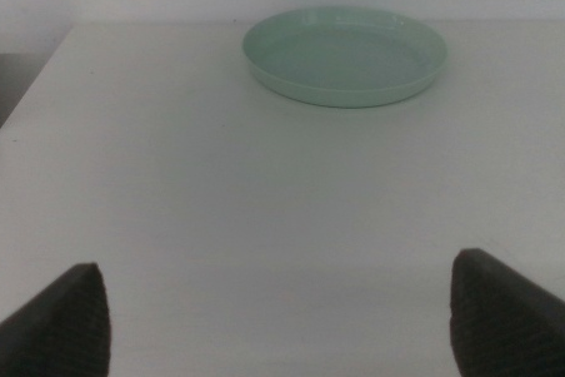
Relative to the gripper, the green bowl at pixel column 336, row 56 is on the right.
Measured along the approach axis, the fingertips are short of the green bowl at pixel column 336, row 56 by four hundred forty millimetres.
